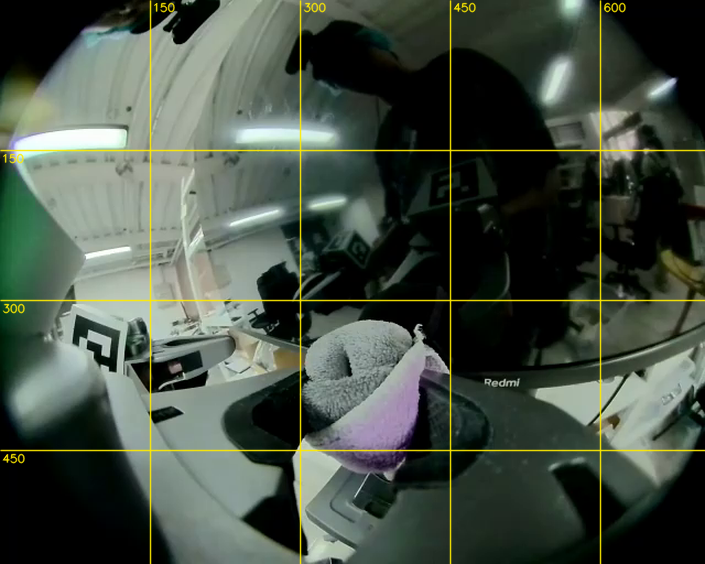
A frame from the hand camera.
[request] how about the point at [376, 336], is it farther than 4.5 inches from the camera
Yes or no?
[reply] No.
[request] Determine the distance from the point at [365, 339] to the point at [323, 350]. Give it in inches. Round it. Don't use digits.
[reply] One inch.
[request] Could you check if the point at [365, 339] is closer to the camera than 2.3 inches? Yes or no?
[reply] No.
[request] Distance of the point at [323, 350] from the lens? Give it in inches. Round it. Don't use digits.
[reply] Three inches.
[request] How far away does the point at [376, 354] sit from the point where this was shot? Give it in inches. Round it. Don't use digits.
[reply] Three inches.
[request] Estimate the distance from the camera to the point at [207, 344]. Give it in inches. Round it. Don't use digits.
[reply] Seven inches.
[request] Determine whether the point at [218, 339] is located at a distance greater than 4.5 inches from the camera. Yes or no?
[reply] Yes.
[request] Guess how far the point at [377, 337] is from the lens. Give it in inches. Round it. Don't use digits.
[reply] Three inches.
